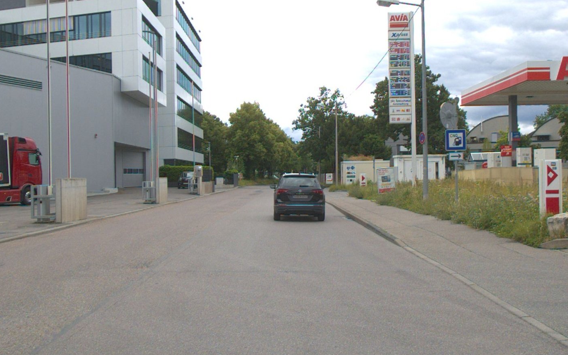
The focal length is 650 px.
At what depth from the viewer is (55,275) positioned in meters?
10.0

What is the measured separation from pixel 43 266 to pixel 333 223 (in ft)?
38.6

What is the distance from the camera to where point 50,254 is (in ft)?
41.3

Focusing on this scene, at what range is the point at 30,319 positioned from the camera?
706 centimetres

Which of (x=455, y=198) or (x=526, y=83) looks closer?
(x=455, y=198)

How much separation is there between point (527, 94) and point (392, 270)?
25.0m

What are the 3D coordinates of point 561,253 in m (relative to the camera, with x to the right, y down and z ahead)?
(4.89, 1.28, 11.45)

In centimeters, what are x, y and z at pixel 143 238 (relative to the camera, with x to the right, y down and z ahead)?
(-342, 140, 1595)

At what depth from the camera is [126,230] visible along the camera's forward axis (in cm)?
1848

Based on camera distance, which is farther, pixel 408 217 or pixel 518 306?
pixel 408 217

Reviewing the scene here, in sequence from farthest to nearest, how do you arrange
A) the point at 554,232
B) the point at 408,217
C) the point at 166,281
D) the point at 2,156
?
the point at 2,156 > the point at 408,217 > the point at 554,232 > the point at 166,281

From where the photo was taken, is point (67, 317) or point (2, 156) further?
point (2, 156)

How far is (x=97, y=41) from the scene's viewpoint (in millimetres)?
57149

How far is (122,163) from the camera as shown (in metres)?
64.6

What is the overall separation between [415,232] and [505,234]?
8.13 ft

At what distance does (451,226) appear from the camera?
54.0ft

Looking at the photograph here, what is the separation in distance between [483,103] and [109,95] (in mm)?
30307

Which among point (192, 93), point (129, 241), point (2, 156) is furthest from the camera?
point (192, 93)

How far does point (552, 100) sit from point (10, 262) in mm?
33343

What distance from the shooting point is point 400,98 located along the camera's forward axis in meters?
37.1

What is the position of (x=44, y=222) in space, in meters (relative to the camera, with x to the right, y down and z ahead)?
(-7.62, 1.37, 20.98)

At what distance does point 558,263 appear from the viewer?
34.5ft

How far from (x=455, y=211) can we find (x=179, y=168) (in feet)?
170
